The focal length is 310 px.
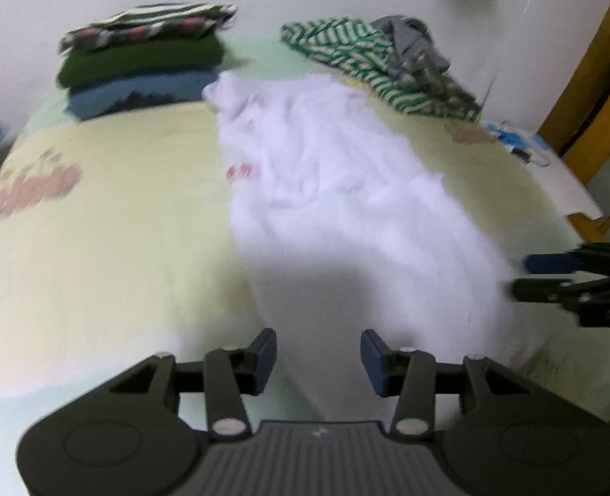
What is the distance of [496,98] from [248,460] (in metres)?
1.176

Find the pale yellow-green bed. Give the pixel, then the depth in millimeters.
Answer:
(104,233), 217 millimeters

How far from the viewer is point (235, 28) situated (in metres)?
0.480

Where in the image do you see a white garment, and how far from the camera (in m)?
(347, 199), 0.248 m

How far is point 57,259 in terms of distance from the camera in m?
0.194

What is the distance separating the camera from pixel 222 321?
194mm

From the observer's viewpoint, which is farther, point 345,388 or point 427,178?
point 427,178

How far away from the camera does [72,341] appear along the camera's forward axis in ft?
0.528

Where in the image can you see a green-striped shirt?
(372,69)

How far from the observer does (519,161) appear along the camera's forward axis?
437 mm

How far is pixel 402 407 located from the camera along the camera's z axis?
64mm

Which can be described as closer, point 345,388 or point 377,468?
point 377,468

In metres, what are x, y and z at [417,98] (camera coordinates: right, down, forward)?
(0.175, -0.239, 0.432)

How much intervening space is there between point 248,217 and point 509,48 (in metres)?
1.009

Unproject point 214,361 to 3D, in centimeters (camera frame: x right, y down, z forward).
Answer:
(-2.9, 3.5, 9.1)

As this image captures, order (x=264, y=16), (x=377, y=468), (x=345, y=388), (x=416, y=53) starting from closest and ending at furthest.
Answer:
(x=377, y=468), (x=345, y=388), (x=416, y=53), (x=264, y=16)

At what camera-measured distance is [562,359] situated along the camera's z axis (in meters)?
0.211

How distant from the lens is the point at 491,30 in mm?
609

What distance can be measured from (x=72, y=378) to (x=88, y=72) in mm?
310

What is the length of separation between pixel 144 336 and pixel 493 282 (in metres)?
0.264
